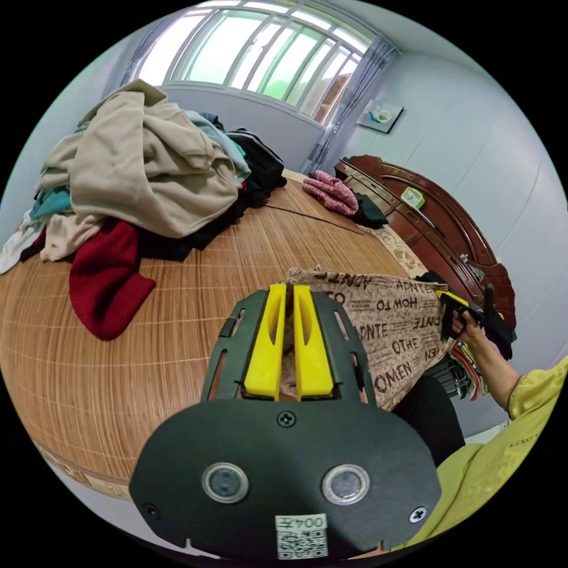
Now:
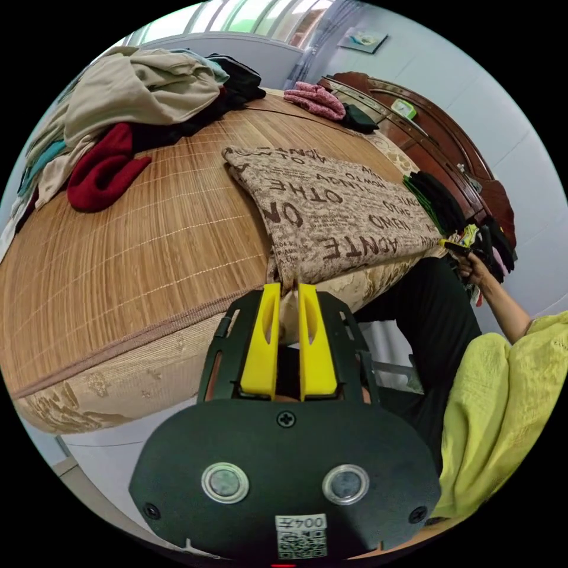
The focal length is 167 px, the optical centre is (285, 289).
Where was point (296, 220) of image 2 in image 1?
hidden
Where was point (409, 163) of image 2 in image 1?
[414, 261]
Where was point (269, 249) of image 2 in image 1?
hidden
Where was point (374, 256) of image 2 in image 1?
hidden
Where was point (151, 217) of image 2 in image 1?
[162, 380]
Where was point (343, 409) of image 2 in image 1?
on the gripper
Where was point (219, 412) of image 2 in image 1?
on the gripper
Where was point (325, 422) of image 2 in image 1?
on the gripper
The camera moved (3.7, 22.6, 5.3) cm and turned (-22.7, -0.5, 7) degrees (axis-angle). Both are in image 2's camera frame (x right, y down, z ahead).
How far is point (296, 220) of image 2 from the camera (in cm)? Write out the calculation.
In image 1: hidden, so can't triangulate
Depth: about 27.6 cm
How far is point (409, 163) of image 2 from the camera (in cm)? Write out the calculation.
In image 1: (414, 261)
Lens distortion: too large to triangulate
Depth: about 91.3 cm
